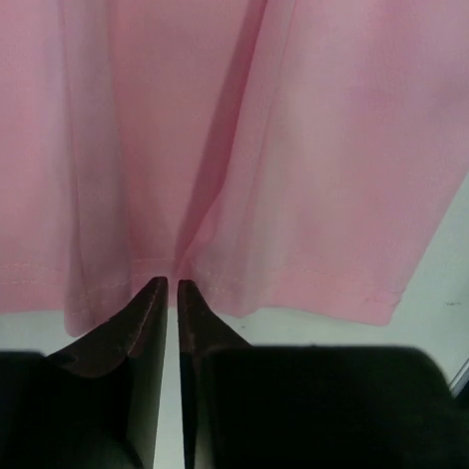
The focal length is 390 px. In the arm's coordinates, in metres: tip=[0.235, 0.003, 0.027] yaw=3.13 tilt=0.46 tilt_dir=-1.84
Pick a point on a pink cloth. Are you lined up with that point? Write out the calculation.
Pink cloth: pixel (272, 152)
Spot straight below the gripper: (172, 286)
Error right in the image: about 0.038 m
Error up in the image: about 0.048 m
Image right, in the arm's axes = (cos(yaw), sin(yaw)) = (cos(3.13), sin(3.13)) = (-1.000, 0.012)
Image up, in the arm's axes = (-sin(yaw), cos(yaw)) = (-0.012, -1.000)
Move = error right * image right + error up * image up = 0.038 * (-1.000, 0.012) + 0.048 * (-0.012, -1.000) = (-0.039, -0.048) m
Goal = tip + move = (0.235, 0.003) + (-0.039, -0.048) = (0.196, -0.045) m
Length of the move = sqrt((-0.039)^2 + (-0.048)^2) = 0.062 m
Lined up (within 0.02 m)? 0.062 >= 0.02, so no
